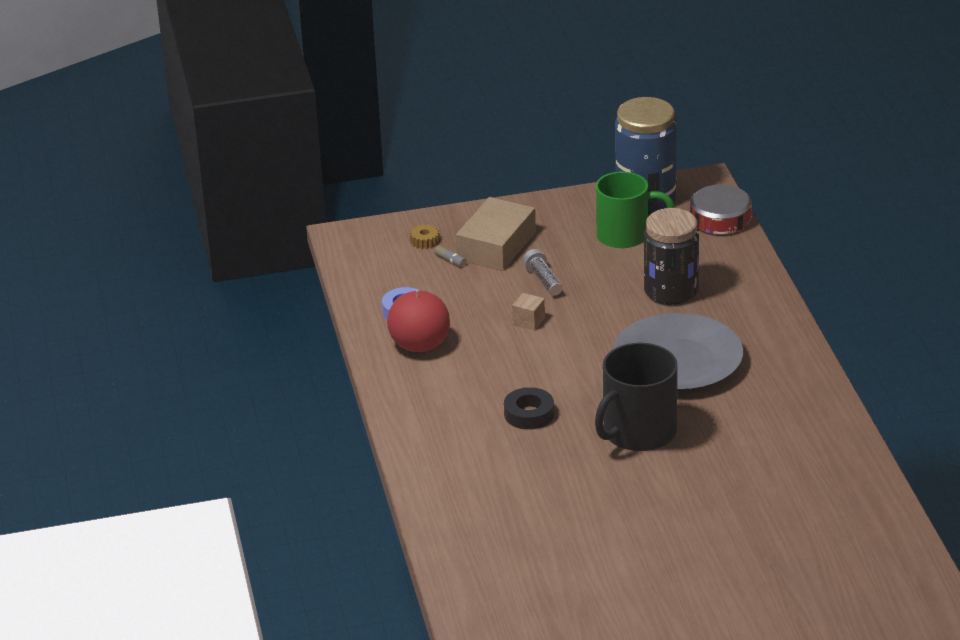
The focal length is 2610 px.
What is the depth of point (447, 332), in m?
3.40
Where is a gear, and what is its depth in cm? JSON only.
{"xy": [424, 236], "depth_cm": 360.6}
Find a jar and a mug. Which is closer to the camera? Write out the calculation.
Jar: pixel (648, 145), depth ~ 359.0 cm
Mug: pixel (638, 397), depth ~ 317.4 cm
Depths: 317.4 < 359.0
Answer: mug
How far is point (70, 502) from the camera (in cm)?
462.7
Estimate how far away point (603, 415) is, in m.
3.17
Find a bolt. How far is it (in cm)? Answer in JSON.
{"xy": [542, 270], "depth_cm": 351.2}
